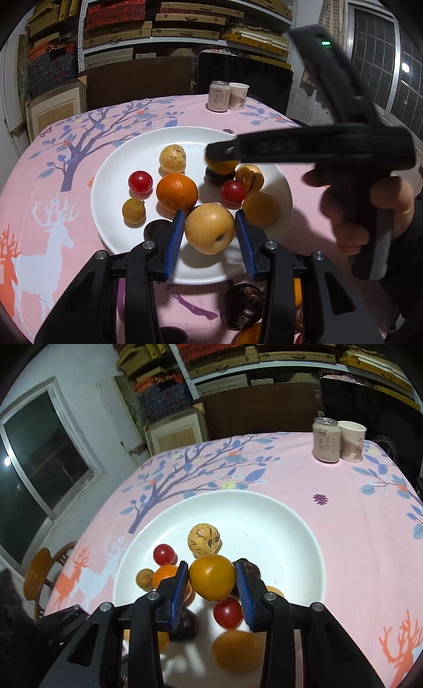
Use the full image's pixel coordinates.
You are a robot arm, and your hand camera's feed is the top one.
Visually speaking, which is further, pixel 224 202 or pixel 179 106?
pixel 179 106

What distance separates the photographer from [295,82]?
4.422ft

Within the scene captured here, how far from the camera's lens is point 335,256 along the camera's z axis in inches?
5.96

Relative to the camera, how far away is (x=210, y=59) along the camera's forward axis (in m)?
0.990

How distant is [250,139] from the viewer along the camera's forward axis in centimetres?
9.3

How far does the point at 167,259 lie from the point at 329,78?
139mm

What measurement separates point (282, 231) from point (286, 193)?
0.060m

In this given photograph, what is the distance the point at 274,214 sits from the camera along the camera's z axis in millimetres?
168

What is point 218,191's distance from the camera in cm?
21.9

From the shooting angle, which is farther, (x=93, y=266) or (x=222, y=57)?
(x=222, y=57)

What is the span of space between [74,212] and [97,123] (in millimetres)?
304

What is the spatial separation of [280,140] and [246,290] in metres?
0.127

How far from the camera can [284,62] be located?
1273mm

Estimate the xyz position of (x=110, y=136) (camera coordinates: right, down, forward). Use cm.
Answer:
(-22.3, -8.7, 31.2)

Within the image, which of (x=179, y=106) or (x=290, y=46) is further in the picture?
(x=290, y=46)

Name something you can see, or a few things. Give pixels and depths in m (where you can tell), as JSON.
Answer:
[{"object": "speckled yellow fruit", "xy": [173, 158], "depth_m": 0.209}, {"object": "yellow pear", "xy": [209, 227], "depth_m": 0.111}, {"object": "paper cup", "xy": [238, 95], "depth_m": 0.461}, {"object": "pink deer-print tablecloth", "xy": [53, 191]}, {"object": "white plate", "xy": [114, 169], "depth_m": 0.201}, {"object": "drink can", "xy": [219, 95], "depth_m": 0.433}]

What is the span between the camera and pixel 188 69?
1.070 meters

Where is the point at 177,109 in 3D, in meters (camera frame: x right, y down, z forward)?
(-0.094, -0.193, 0.449)
